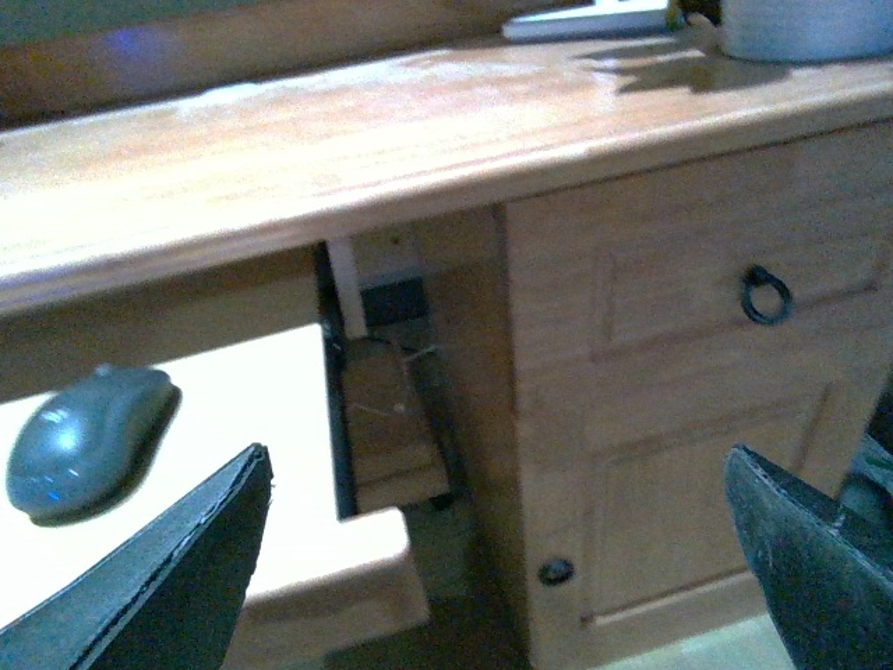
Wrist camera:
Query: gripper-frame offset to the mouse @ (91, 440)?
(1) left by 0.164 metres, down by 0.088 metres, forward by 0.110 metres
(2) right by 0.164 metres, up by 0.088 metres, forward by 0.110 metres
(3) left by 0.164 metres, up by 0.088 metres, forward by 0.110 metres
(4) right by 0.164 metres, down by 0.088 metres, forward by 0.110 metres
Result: 1
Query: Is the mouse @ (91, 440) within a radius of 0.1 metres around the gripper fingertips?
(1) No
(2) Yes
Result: 1
